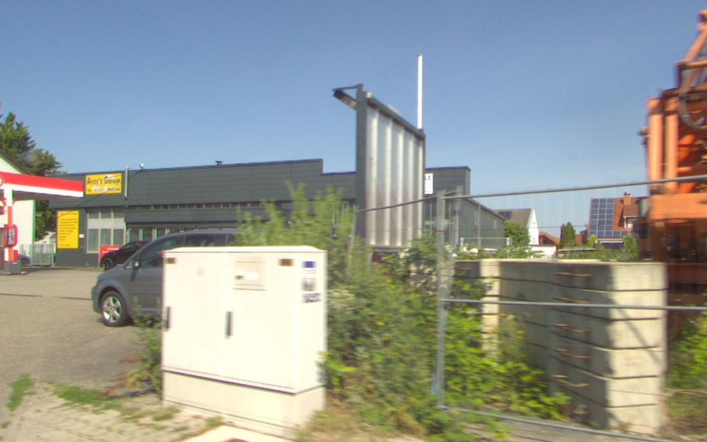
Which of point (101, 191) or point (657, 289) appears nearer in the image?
point (657, 289)

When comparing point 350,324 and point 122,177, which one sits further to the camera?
point 122,177

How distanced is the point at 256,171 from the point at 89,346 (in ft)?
82.1

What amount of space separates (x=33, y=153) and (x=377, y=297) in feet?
213

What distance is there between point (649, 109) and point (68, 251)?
39.5 m

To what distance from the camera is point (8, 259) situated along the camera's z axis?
2664cm

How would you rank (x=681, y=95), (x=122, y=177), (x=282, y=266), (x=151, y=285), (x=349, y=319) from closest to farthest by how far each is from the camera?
(x=282, y=266) < (x=349, y=319) < (x=681, y=95) < (x=151, y=285) < (x=122, y=177)

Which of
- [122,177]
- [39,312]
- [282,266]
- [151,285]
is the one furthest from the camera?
[122,177]

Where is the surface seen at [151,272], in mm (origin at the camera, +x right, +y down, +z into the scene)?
(-3359, 821, 9142)

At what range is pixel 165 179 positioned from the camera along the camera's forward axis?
114 feet

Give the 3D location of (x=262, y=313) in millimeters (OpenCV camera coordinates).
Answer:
(-732, 717, 4403)

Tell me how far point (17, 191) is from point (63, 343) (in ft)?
95.5

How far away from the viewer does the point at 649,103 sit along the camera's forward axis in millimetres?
5018

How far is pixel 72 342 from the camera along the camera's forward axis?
8.05 metres

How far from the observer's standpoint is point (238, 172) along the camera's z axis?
32704 millimetres

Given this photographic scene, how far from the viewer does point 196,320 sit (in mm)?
4836

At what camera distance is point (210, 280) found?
476cm

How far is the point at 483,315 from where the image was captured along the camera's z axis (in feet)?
23.7

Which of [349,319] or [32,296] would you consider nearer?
[349,319]

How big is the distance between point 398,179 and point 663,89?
22.7ft

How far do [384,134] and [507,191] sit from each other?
6.66 meters

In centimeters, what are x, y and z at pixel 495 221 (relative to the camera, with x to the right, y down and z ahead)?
(1081, 5, 4135)

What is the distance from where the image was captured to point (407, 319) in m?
5.04
